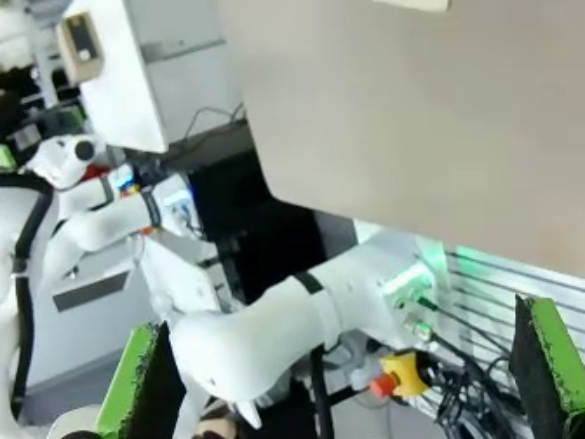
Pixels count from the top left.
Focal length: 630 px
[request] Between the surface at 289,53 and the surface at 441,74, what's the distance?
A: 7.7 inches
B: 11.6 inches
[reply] B: 11.6 inches
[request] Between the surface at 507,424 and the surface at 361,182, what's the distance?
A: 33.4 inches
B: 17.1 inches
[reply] B: 17.1 inches
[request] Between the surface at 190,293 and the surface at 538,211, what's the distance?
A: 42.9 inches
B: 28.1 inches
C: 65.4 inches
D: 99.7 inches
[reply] C: 65.4 inches
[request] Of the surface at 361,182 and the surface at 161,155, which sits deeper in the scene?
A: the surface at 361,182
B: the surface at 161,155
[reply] B: the surface at 161,155
